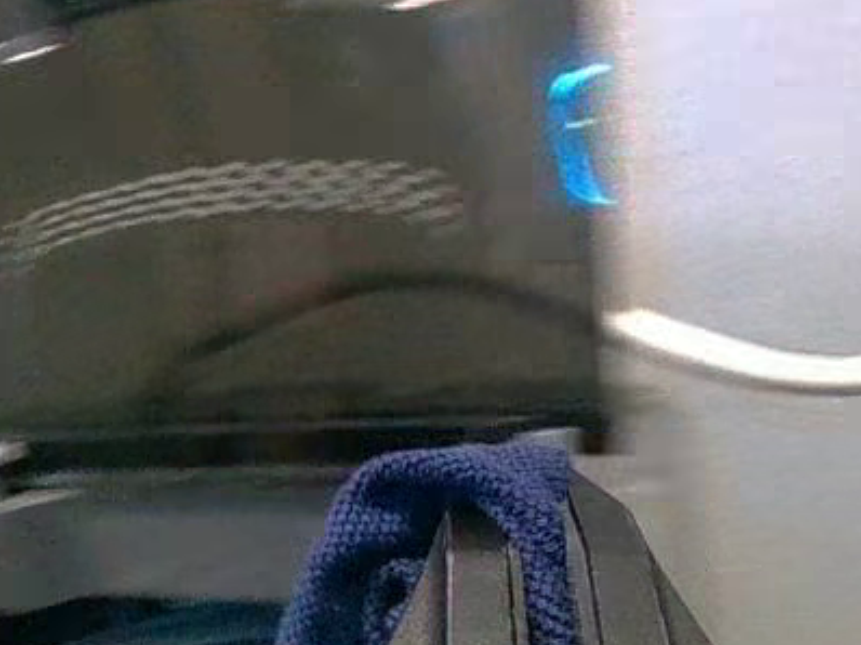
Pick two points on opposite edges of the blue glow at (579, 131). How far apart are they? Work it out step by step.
True size: about 6.3 cm
Endpoints: (579, 68), (581, 202)
Size in the image = sqrt((581 - 579)^2 + (202 - 68)^2) = 134 px
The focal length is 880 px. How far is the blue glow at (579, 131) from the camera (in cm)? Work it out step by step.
Distance from the camera = focal length * true size / size in the image = 880 * 6.3 / 134 = 41.4 cm
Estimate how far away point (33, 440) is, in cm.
50.8
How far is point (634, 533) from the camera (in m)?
0.09
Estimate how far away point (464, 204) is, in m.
0.44
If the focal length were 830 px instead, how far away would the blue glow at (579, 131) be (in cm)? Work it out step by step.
Distance from the camera = focal length * true size / size in the image = 830 * 6.3 / 134 = 39.0 cm
